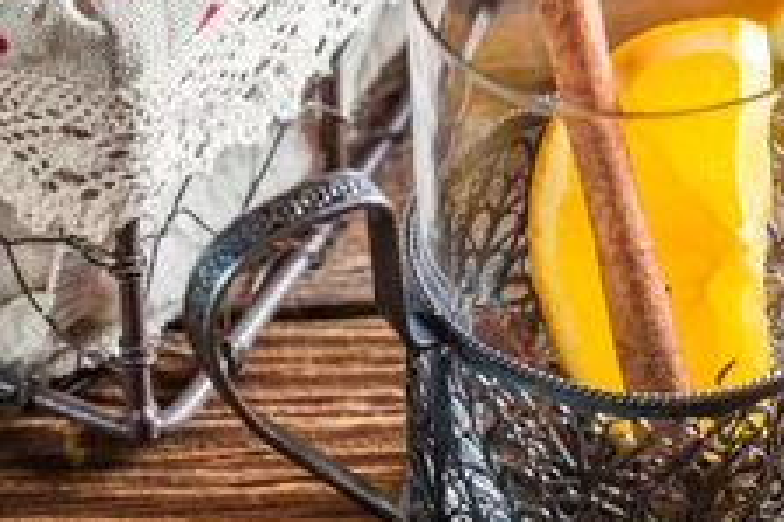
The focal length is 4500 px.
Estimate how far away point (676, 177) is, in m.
0.646
